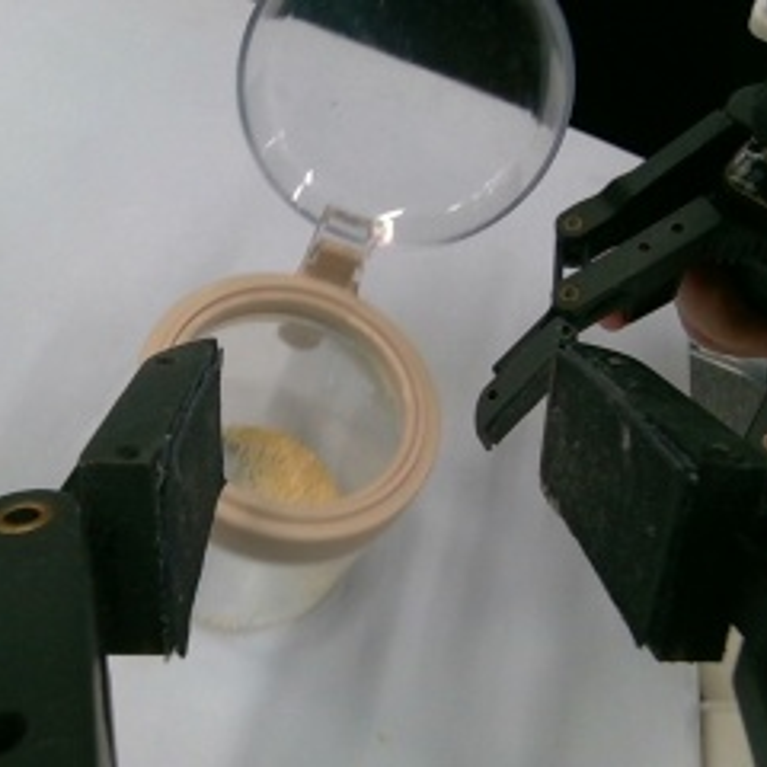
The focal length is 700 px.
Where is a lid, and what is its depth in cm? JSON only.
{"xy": [404, 94], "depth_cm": 17.6}
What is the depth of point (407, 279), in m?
0.338
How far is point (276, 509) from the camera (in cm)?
16.0
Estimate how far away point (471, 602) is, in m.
0.259
